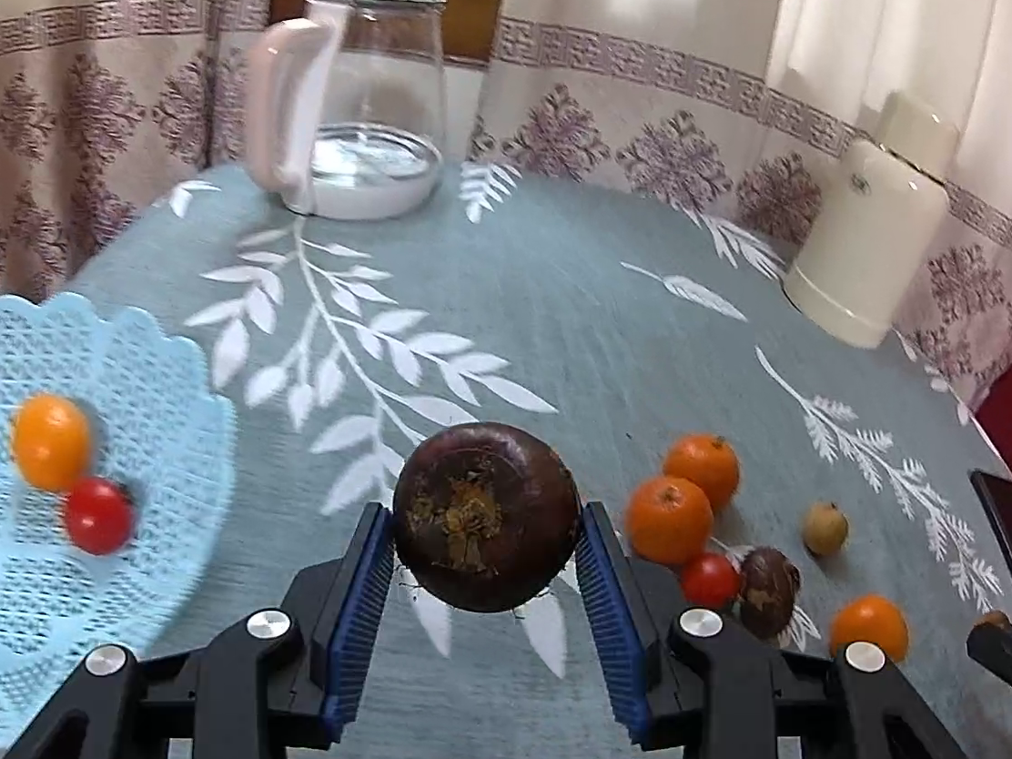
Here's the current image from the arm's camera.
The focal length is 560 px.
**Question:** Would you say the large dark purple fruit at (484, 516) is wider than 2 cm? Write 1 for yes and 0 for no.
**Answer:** 1

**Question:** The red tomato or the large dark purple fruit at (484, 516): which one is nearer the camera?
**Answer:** The large dark purple fruit

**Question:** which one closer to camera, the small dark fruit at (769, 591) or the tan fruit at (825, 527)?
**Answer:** The small dark fruit

